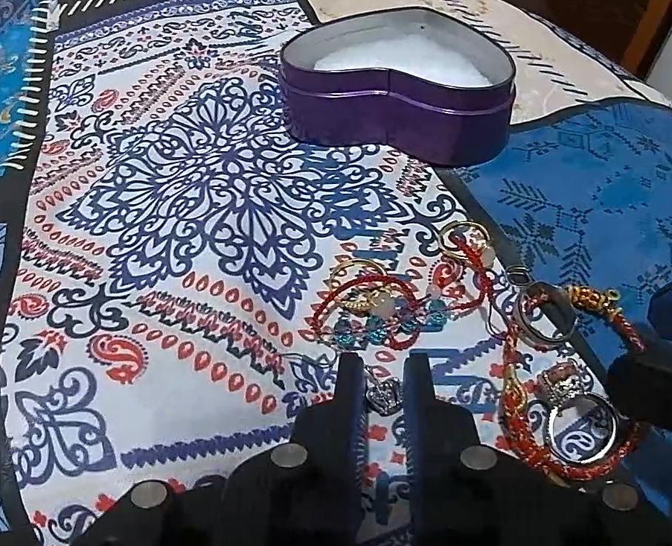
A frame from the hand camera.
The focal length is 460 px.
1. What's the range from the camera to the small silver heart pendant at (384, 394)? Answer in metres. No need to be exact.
0.13
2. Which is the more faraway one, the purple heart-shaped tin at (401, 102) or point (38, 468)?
purple heart-shaped tin at (401, 102)
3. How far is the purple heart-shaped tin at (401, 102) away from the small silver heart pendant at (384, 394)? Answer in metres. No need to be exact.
0.11
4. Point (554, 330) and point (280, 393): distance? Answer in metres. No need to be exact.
0.09
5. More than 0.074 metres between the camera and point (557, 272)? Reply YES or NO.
YES
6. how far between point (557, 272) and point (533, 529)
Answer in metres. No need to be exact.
0.11
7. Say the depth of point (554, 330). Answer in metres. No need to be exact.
0.14
